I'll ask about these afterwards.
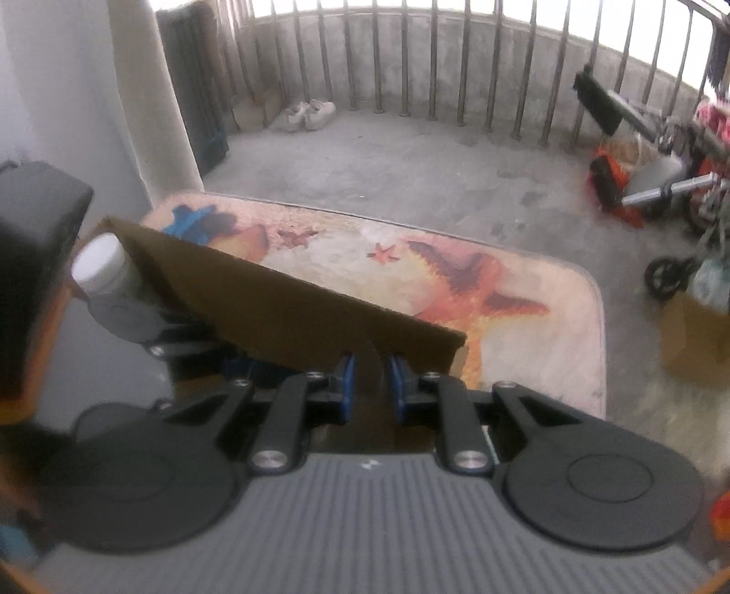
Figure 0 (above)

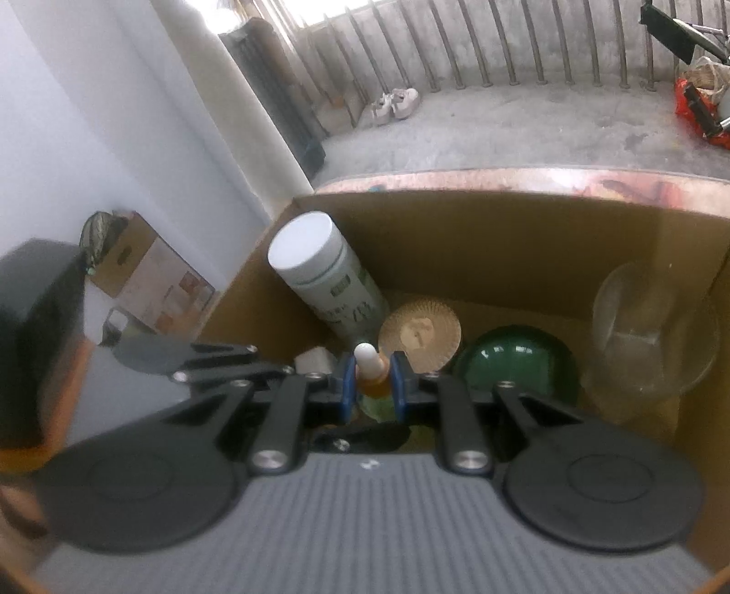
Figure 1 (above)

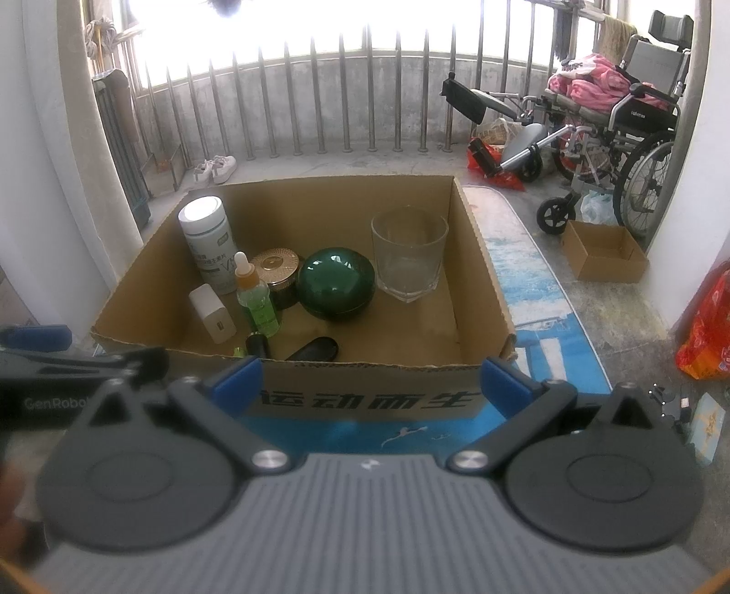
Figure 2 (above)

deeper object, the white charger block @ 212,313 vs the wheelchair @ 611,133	wheelchair
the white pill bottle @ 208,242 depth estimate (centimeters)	33.8
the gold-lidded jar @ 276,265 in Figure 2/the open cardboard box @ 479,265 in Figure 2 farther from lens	gold-lidded jar
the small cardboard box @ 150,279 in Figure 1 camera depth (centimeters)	108.8
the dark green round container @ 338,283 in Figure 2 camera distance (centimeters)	33.3
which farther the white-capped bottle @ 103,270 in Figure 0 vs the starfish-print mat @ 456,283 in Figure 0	starfish-print mat
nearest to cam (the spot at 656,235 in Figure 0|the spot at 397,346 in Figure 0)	spot at 397,346 in Figure 0
